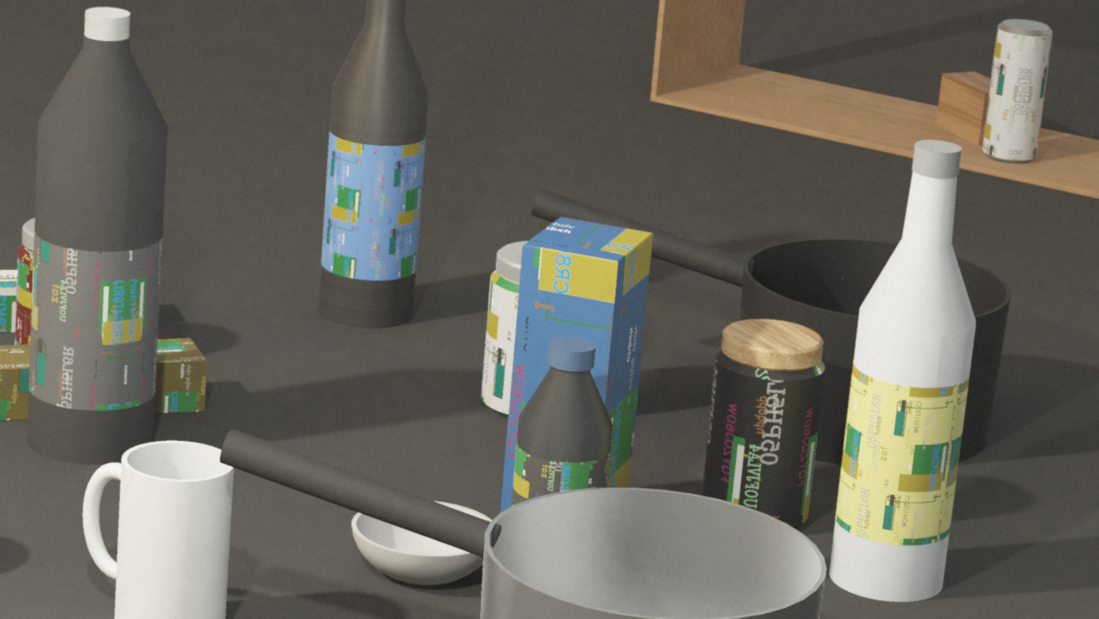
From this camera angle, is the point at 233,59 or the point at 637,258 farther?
the point at 233,59

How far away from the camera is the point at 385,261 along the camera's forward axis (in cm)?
263.0

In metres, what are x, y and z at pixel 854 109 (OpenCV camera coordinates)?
(0.312, -0.205, 3.416)

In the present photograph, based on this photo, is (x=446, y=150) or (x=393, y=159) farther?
(x=446, y=150)

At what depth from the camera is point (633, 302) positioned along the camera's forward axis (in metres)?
2.226

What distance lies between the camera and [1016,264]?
9.706ft

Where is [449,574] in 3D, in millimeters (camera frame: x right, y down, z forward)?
(-64, 170, 2140)

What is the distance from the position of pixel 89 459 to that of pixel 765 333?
47.6 centimetres

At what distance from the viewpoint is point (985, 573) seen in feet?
7.413

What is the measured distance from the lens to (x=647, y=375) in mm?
2590

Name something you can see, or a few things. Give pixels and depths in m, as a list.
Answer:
- bottle (907,401): 2.156 m

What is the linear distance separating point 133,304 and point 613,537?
17.08 inches

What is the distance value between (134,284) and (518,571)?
16.64 inches

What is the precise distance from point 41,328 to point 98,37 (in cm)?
20.8

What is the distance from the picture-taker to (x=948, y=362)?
7.061 ft

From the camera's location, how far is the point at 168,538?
200.7 centimetres

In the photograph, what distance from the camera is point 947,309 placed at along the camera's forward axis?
2146 mm

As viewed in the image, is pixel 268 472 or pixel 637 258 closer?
pixel 268 472
